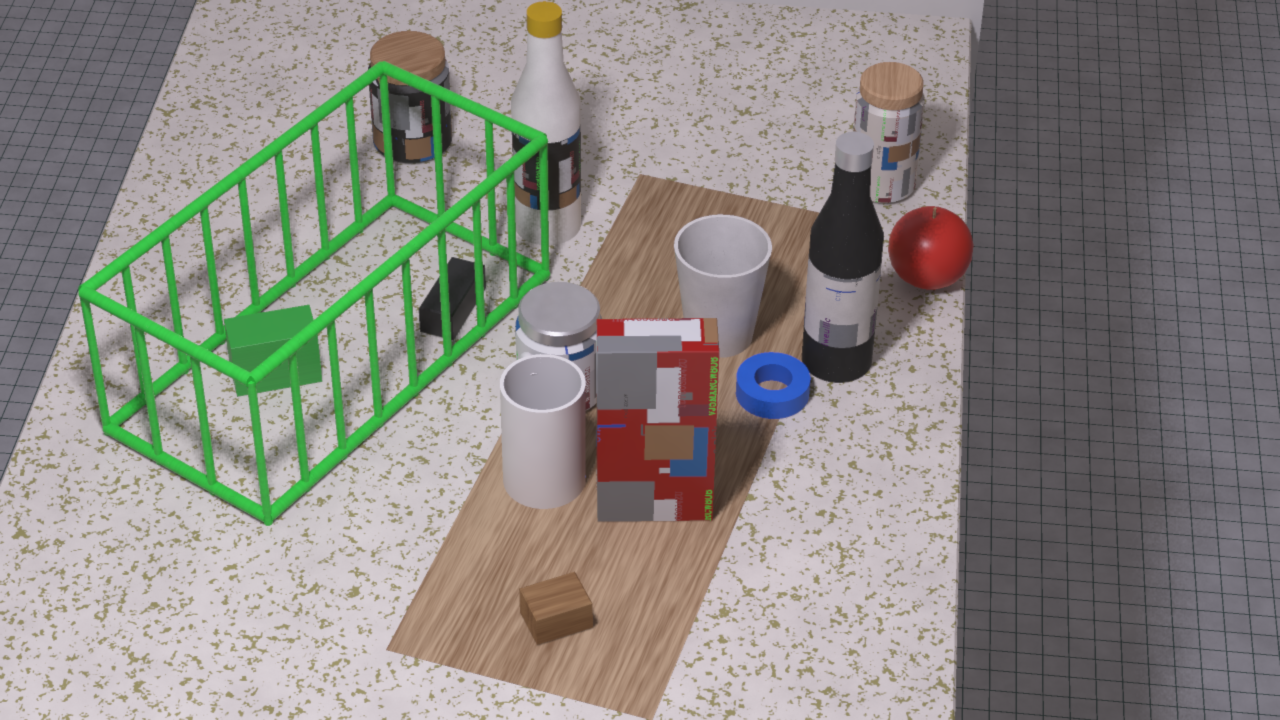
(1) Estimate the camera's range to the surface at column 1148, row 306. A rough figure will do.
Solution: 3.6 m
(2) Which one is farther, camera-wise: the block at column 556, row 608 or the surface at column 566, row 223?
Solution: the surface at column 566, row 223
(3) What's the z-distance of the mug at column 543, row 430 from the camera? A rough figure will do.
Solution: 2.0 m
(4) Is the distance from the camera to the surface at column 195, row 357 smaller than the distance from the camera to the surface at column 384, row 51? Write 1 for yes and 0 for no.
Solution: 1
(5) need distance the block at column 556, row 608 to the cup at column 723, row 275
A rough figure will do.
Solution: 0.3 m
